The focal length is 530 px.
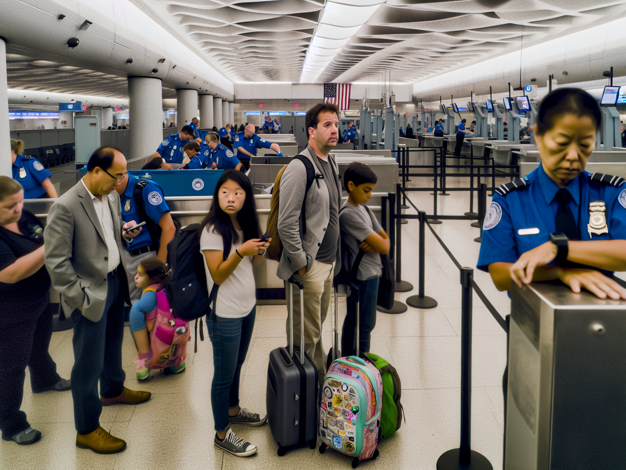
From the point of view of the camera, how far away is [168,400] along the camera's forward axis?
3746 millimetres

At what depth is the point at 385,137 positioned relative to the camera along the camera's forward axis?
17.5m

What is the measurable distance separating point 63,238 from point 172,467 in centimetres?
138

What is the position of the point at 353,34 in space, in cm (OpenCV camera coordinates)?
(151, -737, 1935)

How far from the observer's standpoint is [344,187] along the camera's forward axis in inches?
134

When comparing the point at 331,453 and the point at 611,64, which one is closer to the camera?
the point at 331,453

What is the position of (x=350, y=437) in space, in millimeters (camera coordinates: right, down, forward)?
(200, 1083, 2819)

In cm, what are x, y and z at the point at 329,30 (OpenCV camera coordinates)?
(61, -725, 1863)

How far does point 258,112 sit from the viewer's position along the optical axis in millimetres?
62892

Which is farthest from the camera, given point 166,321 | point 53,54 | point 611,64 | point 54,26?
point 611,64

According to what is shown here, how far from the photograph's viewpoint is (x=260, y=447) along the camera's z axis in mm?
3108

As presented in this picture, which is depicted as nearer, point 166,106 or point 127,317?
point 127,317

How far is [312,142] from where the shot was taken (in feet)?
10.2

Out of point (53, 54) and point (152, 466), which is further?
point (53, 54)

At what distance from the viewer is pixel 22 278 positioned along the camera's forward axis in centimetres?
302

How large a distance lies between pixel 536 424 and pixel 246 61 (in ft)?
94.9

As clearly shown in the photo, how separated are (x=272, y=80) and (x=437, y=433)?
137 feet

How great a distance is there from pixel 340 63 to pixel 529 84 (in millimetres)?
10840

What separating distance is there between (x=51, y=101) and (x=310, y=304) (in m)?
38.8

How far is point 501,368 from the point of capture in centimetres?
405

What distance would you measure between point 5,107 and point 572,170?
6.93 m

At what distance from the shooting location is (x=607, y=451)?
127 cm

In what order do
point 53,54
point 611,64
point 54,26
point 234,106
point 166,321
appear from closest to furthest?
point 166,321 → point 54,26 → point 53,54 → point 611,64 → point 234,106
